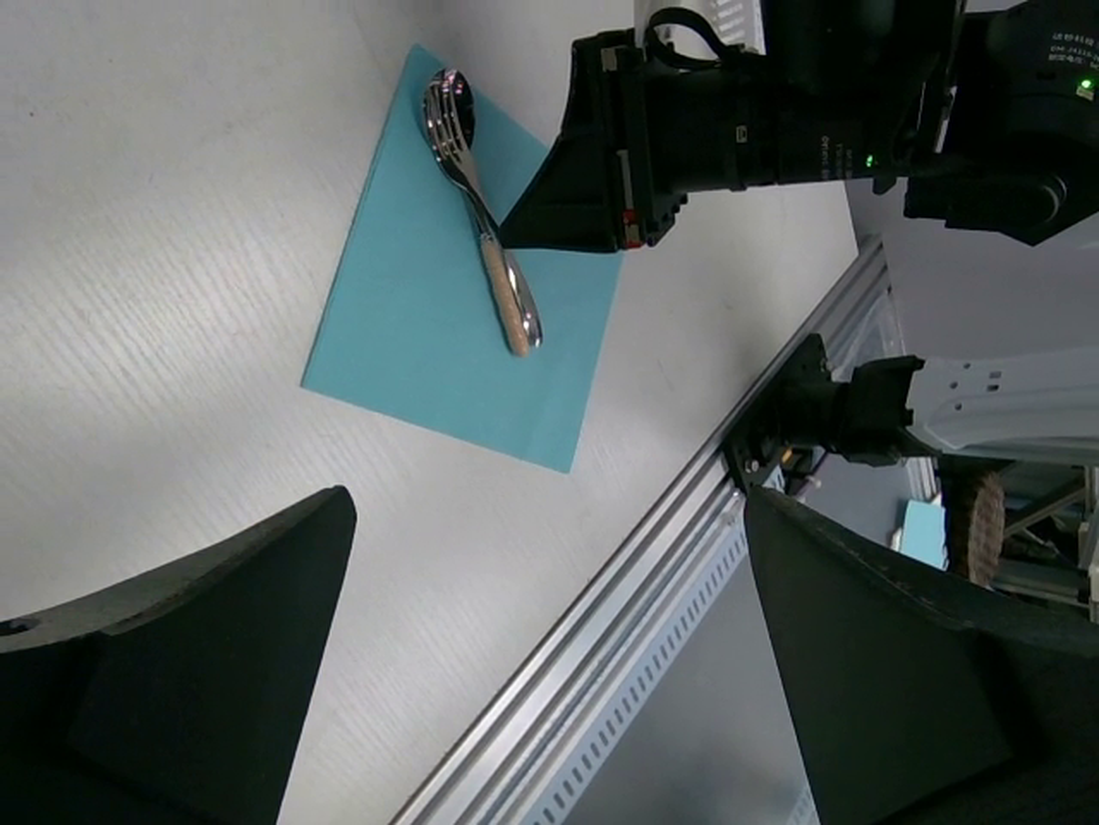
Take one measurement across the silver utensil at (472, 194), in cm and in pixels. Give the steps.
Actual size ≈ 16.4 cm
Endpoints: (437, 75), (521, 355)
Size in the image = sqrt((521 - 437)^2 + (355 - 75)^2) = 292 px
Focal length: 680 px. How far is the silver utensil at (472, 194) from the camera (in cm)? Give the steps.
Depth = focal length * actual size / size in the image = 680 * 16.4 / 292 = 38.2 cm
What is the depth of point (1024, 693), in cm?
6.1
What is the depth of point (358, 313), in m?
0.354
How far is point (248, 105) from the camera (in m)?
0.309
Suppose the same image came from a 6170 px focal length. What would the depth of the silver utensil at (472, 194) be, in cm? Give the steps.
Depth = focal length * actual size / size in the image = 6170 * 16.4 / 292 = 346.5 cm
